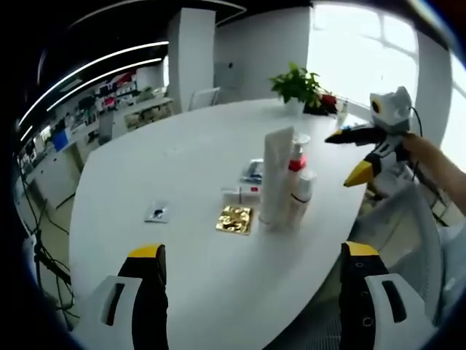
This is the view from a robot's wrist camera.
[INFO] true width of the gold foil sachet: 6.2 cm
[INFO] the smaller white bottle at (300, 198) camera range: 22.5 cm
